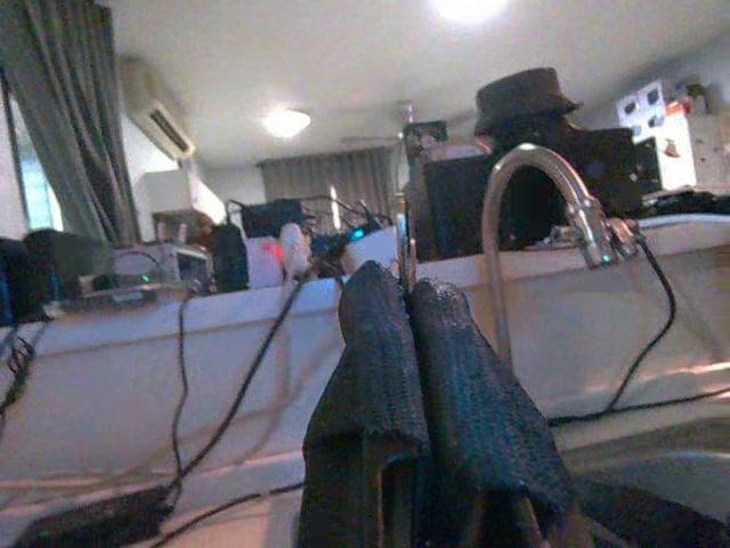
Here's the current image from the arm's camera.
Distance from camera: which is greater, the thin metal utensil @ <402, 242> or the surface at <95, 491>? Answer in a sentence. Answer: The surface at <95, 491> is the farther one.
Distance from camera: which is greater, the surface at <509, 393> or the surface at <645, 481>? Answer in a sentence. Answer: The surface at <645, 481> is the farther one.
Distance from camera: which is greater, the surface at <222, 233> or the surface at <250, 512>? Answer in a sentence. Answer: The surface at <222, 233> is the farther one.
The thin metal utensil @ <402, 242> to the surface at <509, 393>, how far? Tell me briefly. Answer: ~48 mm
Estimate the distance between the camera and the surface at <257, 338>. Answer in a sentence. Answer: It's roughly 516 mm from the lens.
Find the distance between the surface at <513, 270> and the surface at <257, 338>. Tell me briefly. Answer: Around 319 mm.
what is distance of the surface at <513, 270> to the camera
Tell me briefly. Answer: Roughly 570 mm.
Estimate the distance that separates the surface at <95, 491> and the surface at <645, 481>. Tell me briefly. Answer: About 601 mm apart.
